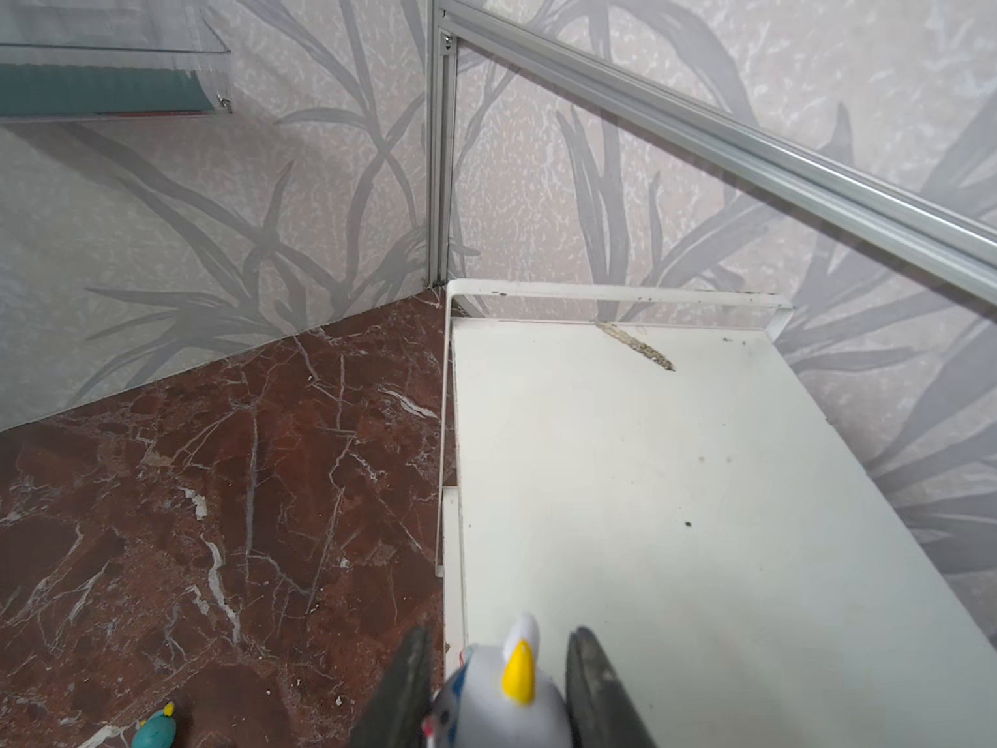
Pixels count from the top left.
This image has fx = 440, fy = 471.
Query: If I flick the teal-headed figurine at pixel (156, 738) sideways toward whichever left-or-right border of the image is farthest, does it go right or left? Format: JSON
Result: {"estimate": "right"}
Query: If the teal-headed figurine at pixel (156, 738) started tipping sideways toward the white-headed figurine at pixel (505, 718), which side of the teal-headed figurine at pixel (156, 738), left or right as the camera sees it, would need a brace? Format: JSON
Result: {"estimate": "right"}
